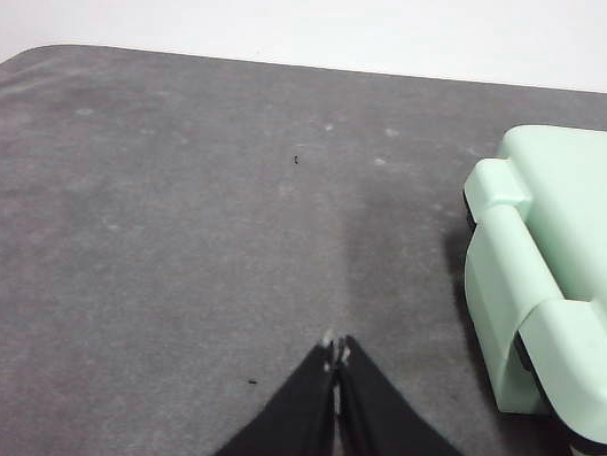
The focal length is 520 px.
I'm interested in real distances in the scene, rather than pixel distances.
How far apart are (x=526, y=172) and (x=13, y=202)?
338mm

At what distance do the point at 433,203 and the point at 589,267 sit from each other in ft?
0.67

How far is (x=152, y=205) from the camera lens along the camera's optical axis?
38.5 cm

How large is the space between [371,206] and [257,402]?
19.8 cm

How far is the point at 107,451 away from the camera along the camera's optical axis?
0.23 metres

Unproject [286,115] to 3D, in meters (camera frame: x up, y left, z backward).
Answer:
(0.117, 0.018, -0.545)

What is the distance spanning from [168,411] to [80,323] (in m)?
0.08

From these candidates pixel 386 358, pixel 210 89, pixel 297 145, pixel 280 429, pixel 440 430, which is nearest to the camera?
pixel 280 429

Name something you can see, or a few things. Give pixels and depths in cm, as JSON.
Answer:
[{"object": "hinged cover", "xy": [586, 264], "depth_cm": 21.2}]

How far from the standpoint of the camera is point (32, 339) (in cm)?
27.5

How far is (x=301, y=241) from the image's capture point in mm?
358

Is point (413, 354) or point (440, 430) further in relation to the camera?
point (413, 354)

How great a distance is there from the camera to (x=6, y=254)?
33.1 centimetres

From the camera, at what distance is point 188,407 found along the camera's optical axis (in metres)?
0.24

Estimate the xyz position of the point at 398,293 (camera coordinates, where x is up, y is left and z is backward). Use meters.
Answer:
(-0.040, -0.059, -0.318)

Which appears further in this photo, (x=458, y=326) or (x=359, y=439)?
(x=458, y=326)

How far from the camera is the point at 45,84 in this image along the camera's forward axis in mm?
570

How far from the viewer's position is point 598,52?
66.4 centimetres
